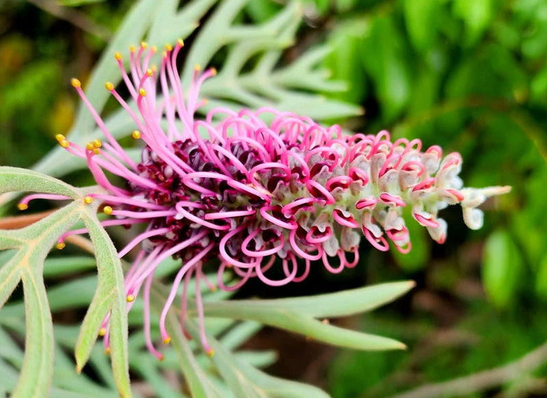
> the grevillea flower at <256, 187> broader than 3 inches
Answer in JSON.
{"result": false}
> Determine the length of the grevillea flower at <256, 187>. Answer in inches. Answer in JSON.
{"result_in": 3.5}
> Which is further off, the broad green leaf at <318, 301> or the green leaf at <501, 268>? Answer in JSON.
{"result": "green leaf"}
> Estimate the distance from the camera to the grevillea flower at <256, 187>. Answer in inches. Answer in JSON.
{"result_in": 6.0}
